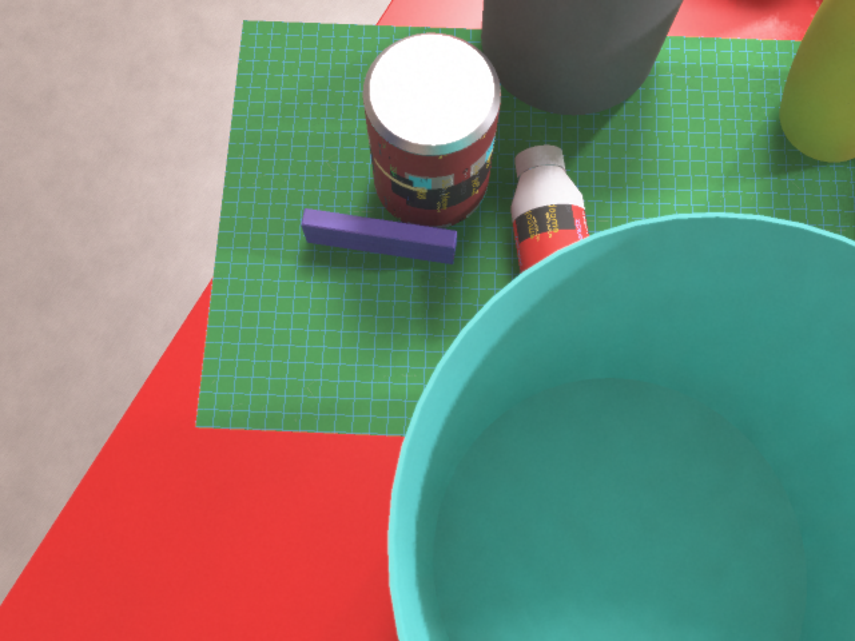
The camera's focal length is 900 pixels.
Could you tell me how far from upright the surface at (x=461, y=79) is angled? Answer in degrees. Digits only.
90
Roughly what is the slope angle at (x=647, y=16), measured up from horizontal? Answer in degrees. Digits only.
89
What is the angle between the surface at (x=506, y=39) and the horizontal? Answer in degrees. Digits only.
89
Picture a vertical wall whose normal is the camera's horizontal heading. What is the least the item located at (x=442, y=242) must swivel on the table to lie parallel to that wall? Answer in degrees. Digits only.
9
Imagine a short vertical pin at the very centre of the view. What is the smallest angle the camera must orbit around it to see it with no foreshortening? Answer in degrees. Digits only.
73
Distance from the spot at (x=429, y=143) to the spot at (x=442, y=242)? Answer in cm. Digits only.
8.4
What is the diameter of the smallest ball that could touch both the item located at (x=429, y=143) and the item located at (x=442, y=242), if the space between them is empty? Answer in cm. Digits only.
0.8
